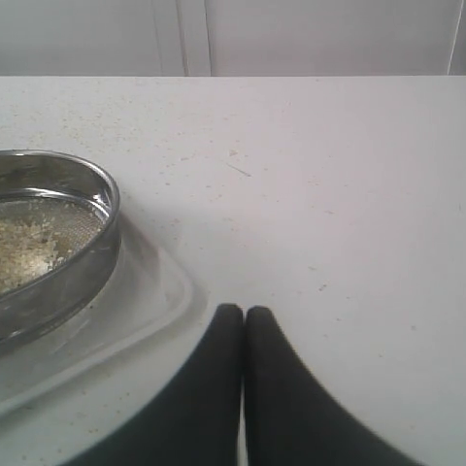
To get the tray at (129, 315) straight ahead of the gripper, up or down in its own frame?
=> The gripper should go down.
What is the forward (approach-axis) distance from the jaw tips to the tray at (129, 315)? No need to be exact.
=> Around 20 centimeters forward.
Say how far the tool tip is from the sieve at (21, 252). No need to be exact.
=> 31 centimeters from the fingertips.
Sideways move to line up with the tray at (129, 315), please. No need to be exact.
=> 8 centimeters left, roughly.
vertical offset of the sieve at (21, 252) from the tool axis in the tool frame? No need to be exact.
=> Move the gripper 9 centimeters down.
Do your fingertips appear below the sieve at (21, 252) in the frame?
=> Yes.
